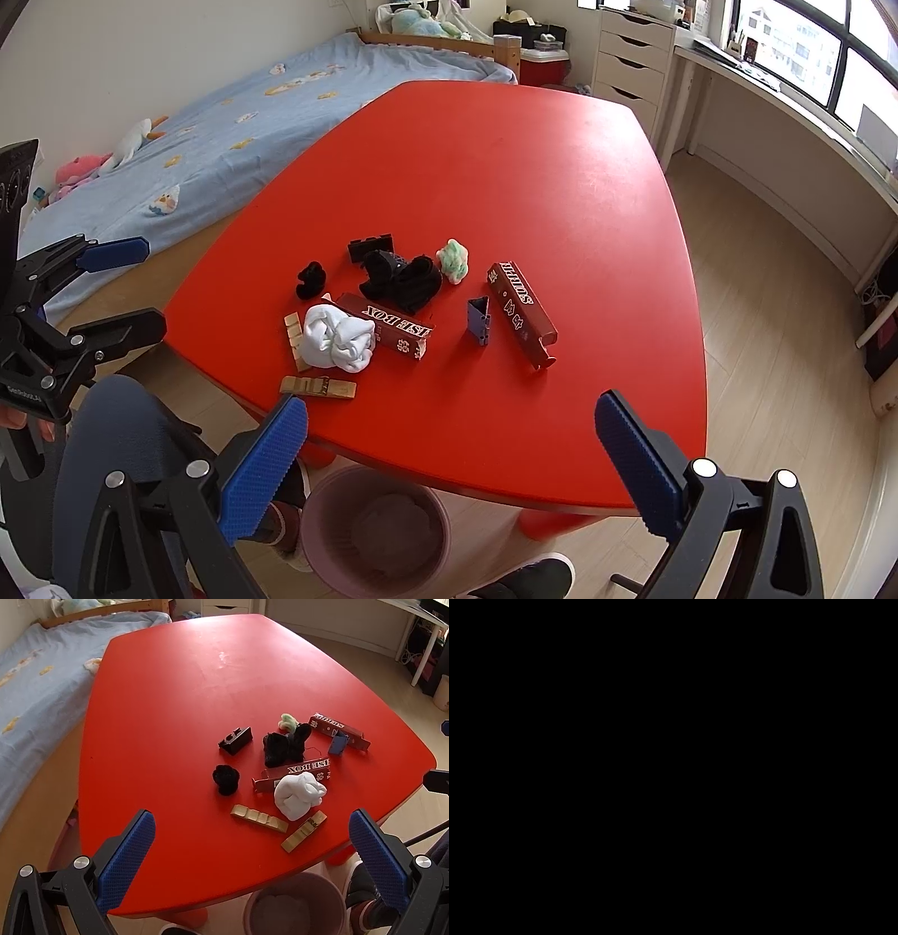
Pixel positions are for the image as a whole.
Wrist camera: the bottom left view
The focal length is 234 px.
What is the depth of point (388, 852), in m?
0.07
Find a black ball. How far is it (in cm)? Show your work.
Position in the image: (226, 779)
Edge pixels: (221, 764), (234, 793)
Apparent span = √((234 − 221)² + (793 − 764)²) = 32 px
Real span ≈ 3.4 cm
Distance from the camera = focal length × real span / apparent span = 234 × 3.4 / 32 = 24.9 cm
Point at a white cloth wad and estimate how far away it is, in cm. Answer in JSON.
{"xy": [297, 794], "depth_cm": 20.8}
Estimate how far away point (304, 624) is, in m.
1.85
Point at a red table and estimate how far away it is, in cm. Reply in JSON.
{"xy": [193, 688], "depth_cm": 38.1}
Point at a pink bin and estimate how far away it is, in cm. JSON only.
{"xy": [295, 916], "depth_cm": 50.2}
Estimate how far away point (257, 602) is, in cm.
135.8
